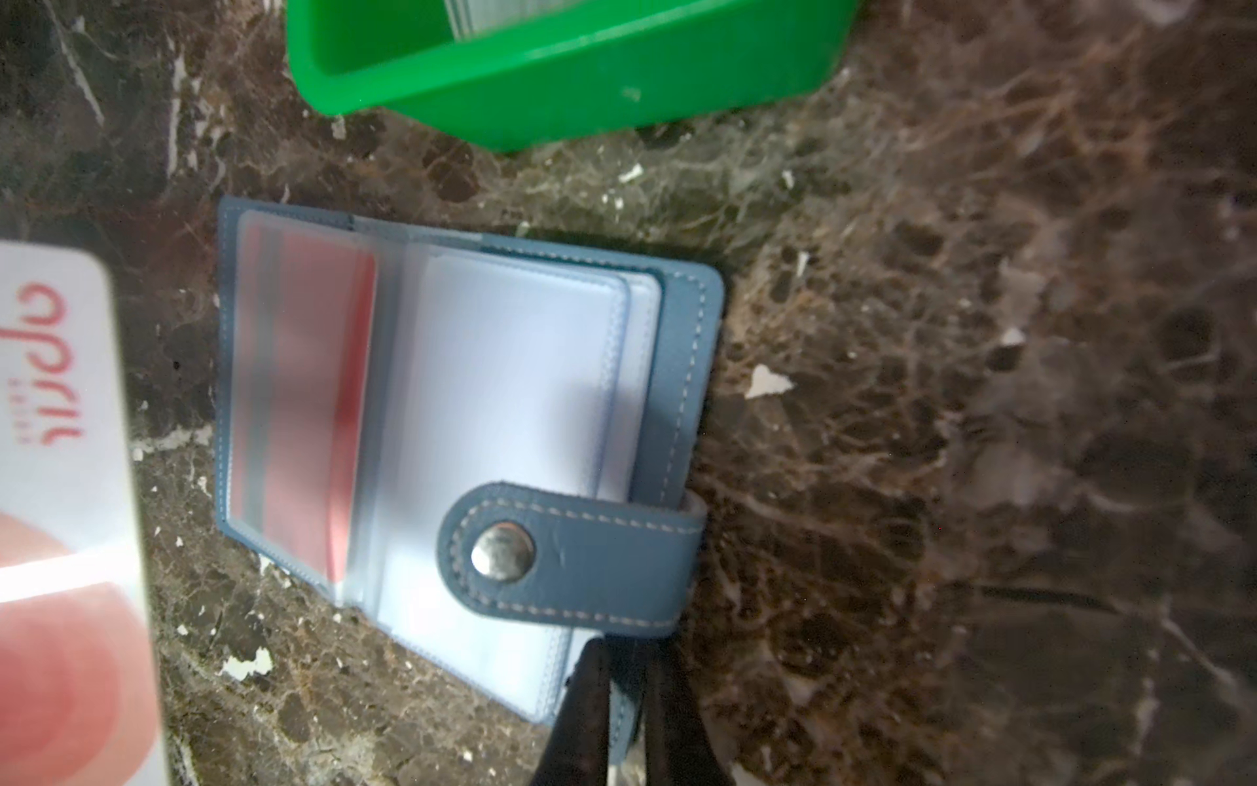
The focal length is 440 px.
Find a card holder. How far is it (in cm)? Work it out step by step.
Position in the image: (521, 358)
Edge pixels: (420, 654), (480, 235)
Span in the image = √((480 - 420)² + (654 - 235)²) = 423 px
Real span ≈ 10.6 cm
Distance from the camera = focal length × real span / span in the image = 440 × 10.6 / 423 = 11.0 cm
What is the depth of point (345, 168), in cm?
12.9
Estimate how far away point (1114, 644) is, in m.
0.070
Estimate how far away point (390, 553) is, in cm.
12.2
